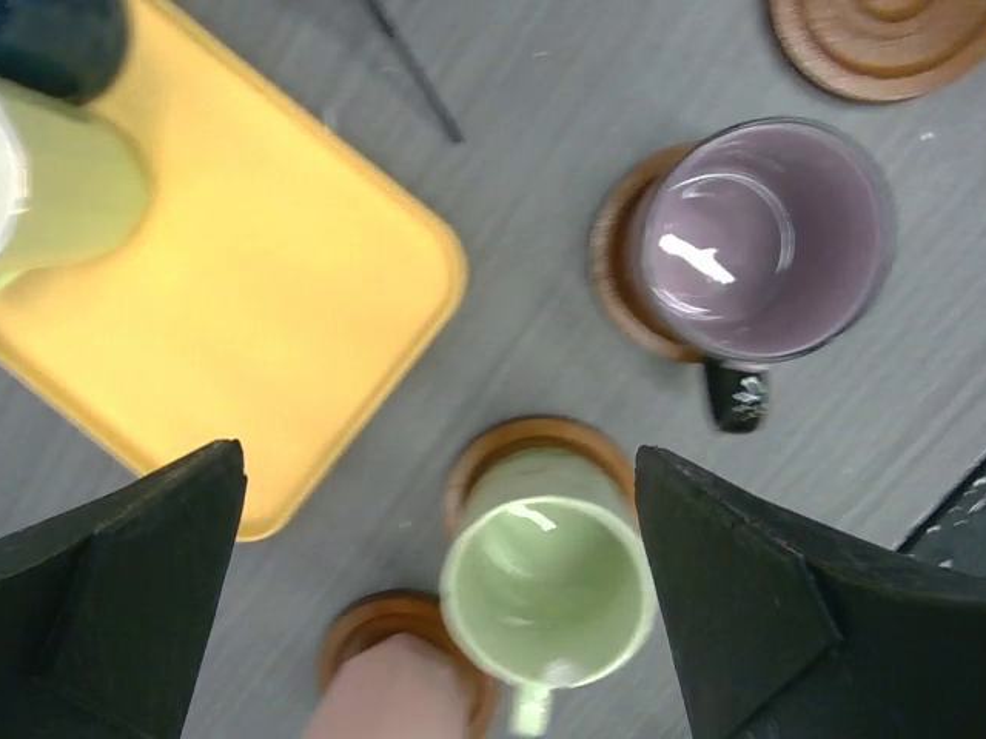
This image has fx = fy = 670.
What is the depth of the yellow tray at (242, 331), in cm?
39.3
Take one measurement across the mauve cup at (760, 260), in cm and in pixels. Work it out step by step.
True size ≈ 8.8 cm
Edge pixels: (666, 172), (839, 333)
Size in pixels = √((839 - 666)² + (333 - 172)²) = 236 px
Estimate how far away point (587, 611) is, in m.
0.312
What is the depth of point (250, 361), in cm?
37.9
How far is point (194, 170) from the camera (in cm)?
36.3
